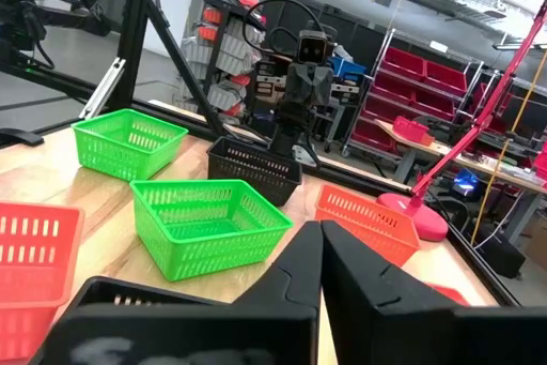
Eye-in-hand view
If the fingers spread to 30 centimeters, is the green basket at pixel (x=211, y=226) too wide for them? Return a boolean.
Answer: false
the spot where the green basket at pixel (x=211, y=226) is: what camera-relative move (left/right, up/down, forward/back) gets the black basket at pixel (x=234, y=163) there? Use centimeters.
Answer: left by 1.7 centimeters, down by 8.2 centimeters and back by 8.9 centimeters
